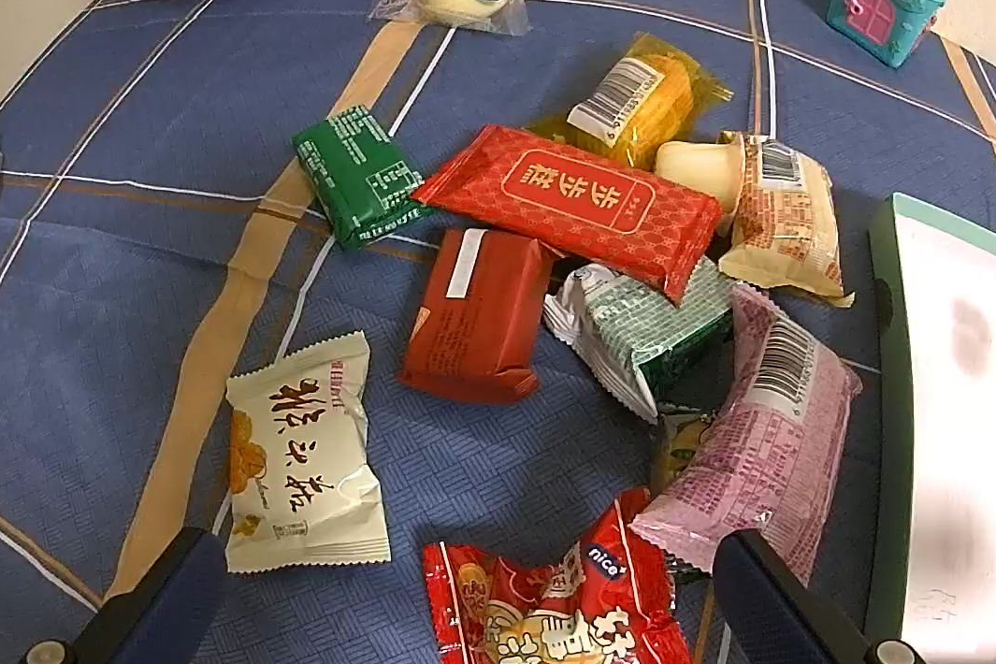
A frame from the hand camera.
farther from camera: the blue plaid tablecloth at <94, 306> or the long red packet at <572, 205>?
The blue plaid tablecloth.
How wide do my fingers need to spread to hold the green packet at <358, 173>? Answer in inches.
Around 1.7 in.
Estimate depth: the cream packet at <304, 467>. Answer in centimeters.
Around 20.4 cm.
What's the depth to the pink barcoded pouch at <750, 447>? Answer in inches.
Around 5.9 in.
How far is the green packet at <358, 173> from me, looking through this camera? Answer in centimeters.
Around 24.8 cm.
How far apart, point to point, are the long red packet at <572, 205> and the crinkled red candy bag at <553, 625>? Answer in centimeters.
Around 15.7 cm.
